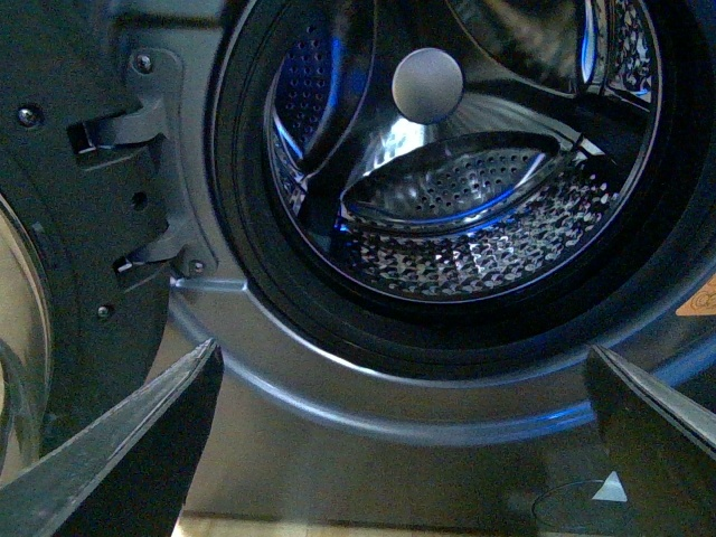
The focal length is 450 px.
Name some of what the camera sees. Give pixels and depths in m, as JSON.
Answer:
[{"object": "swung-open door", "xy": [56, 257], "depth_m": 0.212}, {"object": "drum", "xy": [470, 201], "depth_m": 0.790}]

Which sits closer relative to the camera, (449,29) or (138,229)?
(138,229)

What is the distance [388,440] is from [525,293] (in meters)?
0.190

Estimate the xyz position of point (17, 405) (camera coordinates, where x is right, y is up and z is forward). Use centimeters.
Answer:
(-15.6, -6.0, 20.3)

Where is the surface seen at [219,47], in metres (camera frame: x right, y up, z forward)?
(-0.077, 0.127, 0.247)

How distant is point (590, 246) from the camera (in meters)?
0.407

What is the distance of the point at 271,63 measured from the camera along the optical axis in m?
0.268

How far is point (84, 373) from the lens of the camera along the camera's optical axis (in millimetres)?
246

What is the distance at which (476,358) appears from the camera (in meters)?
0.394

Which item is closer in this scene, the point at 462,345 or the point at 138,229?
the point at 138,229

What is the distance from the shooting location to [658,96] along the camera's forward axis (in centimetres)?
32.6

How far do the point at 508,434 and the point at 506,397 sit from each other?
4.0 cm

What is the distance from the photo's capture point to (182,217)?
0.297 meters

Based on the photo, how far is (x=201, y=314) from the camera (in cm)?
34.8

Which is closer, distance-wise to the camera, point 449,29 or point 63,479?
point 63,479

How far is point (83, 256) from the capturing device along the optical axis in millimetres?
227

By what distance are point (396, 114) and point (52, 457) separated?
74.2 cm
